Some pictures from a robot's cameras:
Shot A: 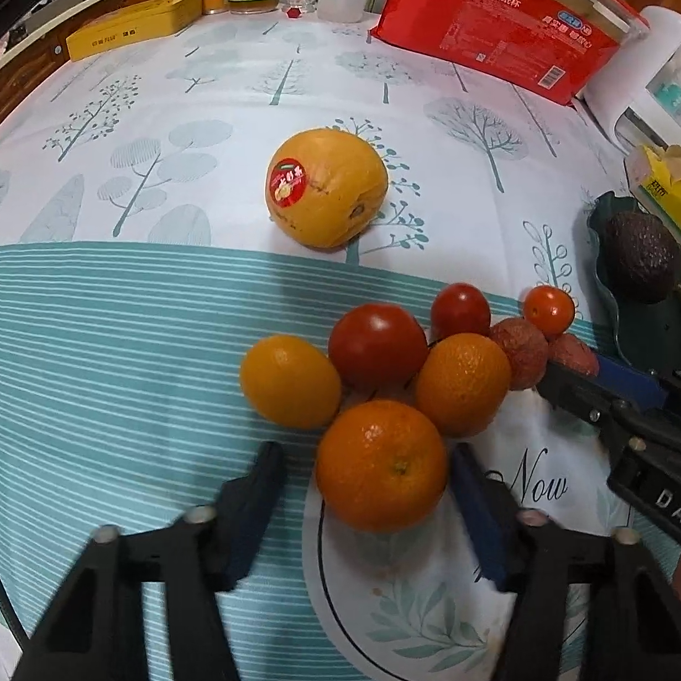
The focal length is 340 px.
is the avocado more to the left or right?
Right.
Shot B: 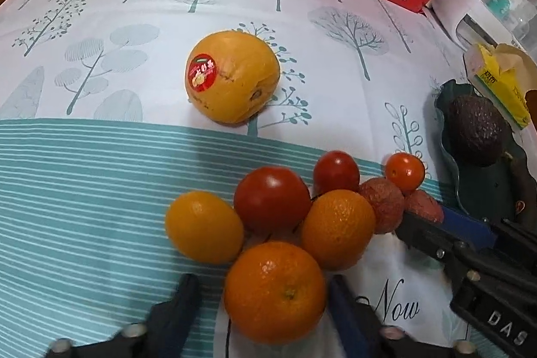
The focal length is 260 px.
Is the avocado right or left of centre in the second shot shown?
Right.
